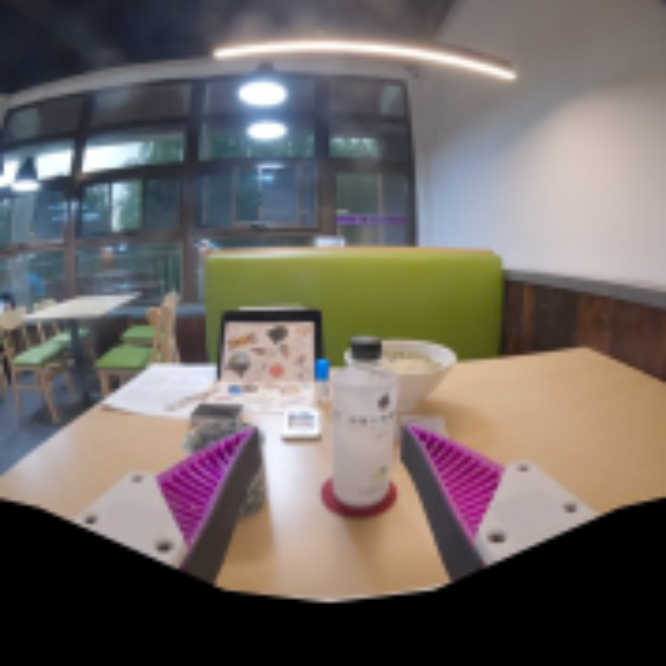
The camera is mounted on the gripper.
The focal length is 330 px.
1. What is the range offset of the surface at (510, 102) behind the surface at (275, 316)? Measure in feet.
About 1.6 feet
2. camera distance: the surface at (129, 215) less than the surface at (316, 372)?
No
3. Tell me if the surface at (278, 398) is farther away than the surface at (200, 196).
No
